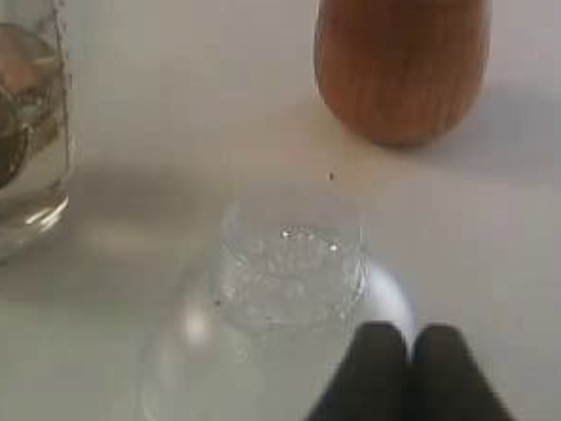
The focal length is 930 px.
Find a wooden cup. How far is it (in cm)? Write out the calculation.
Pixel: (404, 16)
Edges: (317, 24), (488, 49)
Span in pixels = sqrt((488 - 317)^2 + (49 - 24)^2) = 173 px
Physical span ≈ 7.4 cm
Depth = focal length * physical span / span in pixels = 930 * 7.4 / 173 = 39.8 cm
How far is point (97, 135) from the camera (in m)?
0.406
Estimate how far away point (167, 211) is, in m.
0.371
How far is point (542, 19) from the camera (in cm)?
52.8
